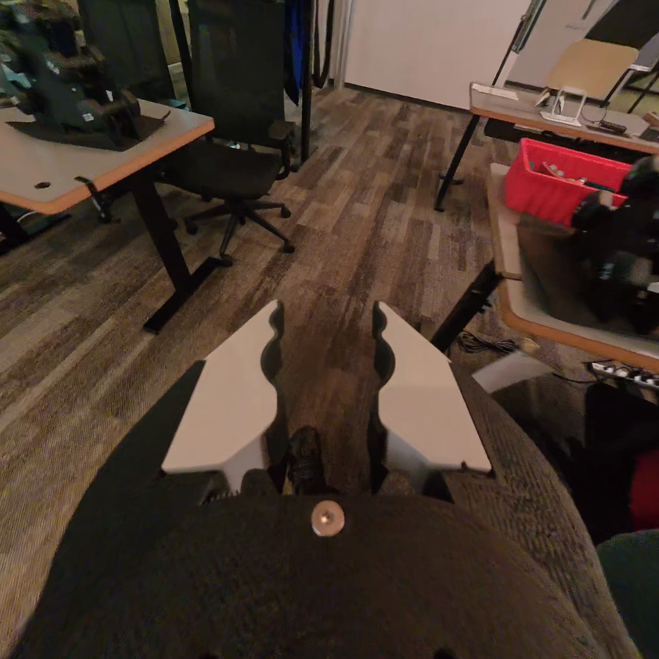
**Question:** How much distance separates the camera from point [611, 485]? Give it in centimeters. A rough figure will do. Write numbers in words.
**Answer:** Sixty-four centimetres.

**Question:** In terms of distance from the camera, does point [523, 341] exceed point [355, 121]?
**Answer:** No.

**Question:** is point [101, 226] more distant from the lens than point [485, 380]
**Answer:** Yes.

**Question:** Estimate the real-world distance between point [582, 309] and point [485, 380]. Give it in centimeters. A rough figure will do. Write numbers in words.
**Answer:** Twenty-seven centimetres.

